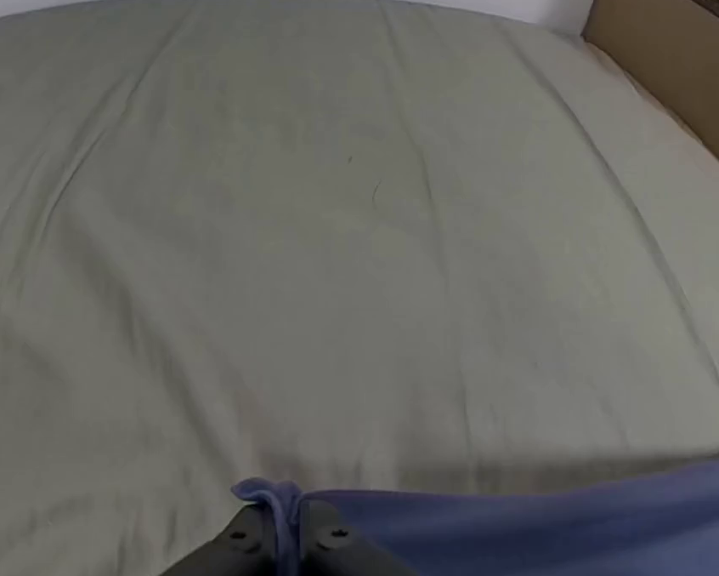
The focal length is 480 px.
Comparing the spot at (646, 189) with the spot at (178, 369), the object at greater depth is the spot at (646, 189).
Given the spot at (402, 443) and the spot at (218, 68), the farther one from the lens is the spot at (218, 68).
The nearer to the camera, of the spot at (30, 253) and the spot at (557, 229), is the spot at (30, 253).
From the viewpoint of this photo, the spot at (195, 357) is 236 mm away.
